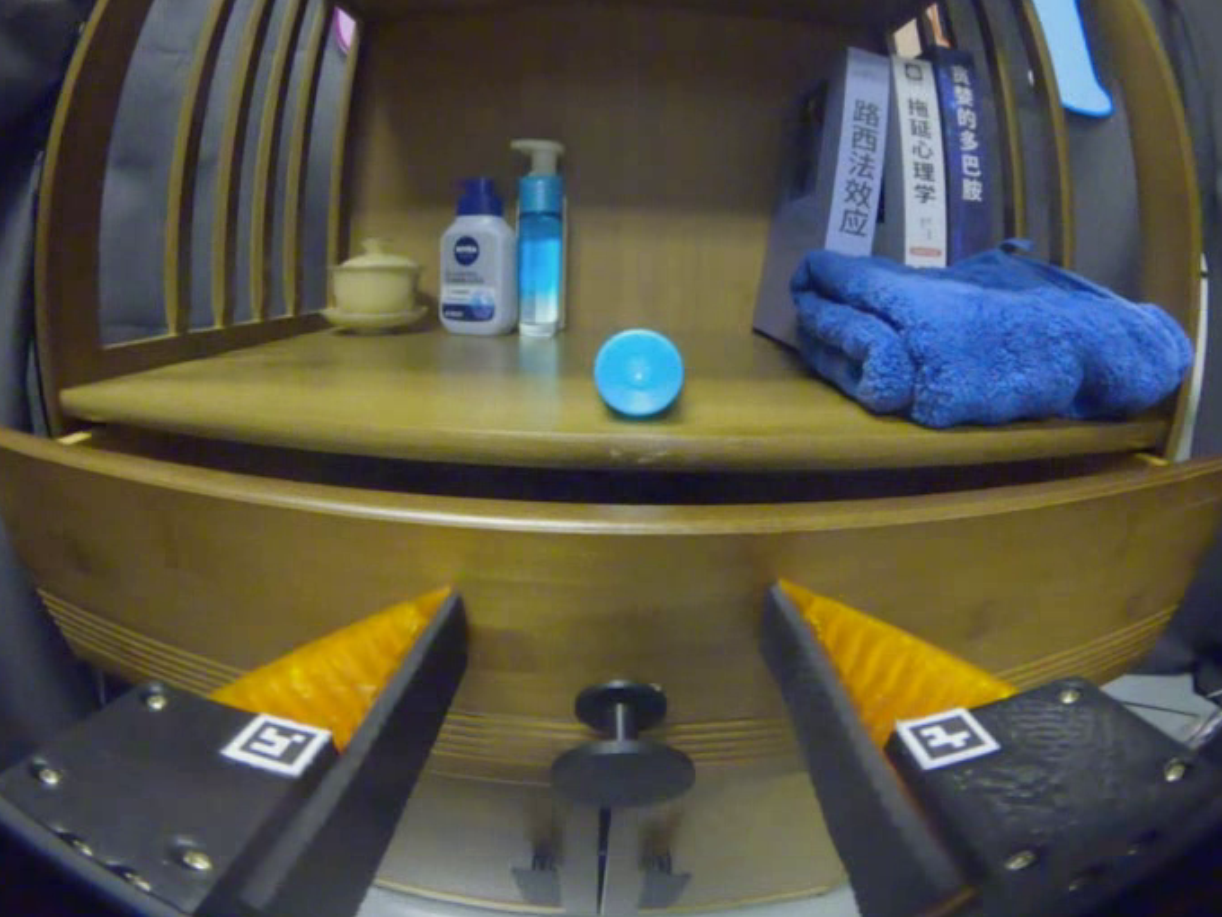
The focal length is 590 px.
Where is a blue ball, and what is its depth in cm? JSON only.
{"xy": [640, 373], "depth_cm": 20.6}
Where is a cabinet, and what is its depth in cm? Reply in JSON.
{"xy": [610, 247], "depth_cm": 52.7}
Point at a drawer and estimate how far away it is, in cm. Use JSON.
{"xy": [610, 570], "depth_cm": 14.1}
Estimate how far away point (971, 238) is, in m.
0.347
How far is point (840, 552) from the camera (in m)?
0.144
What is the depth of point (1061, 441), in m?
0.189
